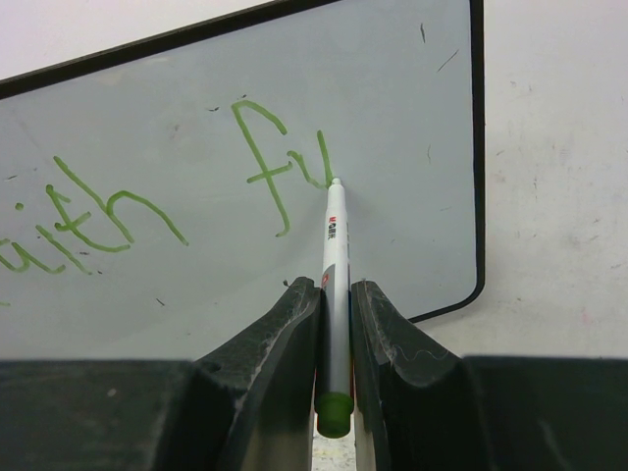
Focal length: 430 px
Between the surface at (613,74) and the surface at (370,68), the nearer to the camera turns out to be the surface at (370,68).
In the real scene, the surface at (592,73) and the white marker at pixel (334,255) are separated by 37.1 centimetres, point to point.
The white marker at pixel (334,255) lies at roughly 15.4 centimetres from the camera.
The 3D distance between the surface at (613,74) and the surface at (370,68) comes to 33.1 centimetres.
From the lens, the surface at (23,66) is about 51.6 centimetres away.
